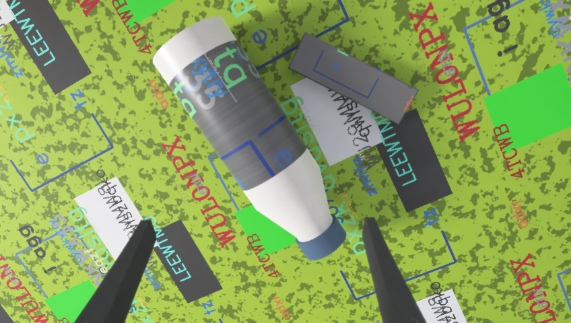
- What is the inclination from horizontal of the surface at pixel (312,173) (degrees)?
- 58 deg.
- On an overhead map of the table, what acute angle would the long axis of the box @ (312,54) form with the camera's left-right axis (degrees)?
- 26 deg.
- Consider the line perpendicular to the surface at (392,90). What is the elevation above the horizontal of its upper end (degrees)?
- 90 deg.
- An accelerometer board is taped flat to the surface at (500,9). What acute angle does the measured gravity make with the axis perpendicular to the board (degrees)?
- 0 deg.
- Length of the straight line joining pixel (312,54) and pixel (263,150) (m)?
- 0.067 m.
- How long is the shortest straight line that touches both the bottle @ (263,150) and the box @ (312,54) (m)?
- 0.017 m.
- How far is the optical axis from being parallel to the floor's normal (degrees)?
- 15 deg.
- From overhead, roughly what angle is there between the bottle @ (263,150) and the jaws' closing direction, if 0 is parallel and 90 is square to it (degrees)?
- 57 deg.
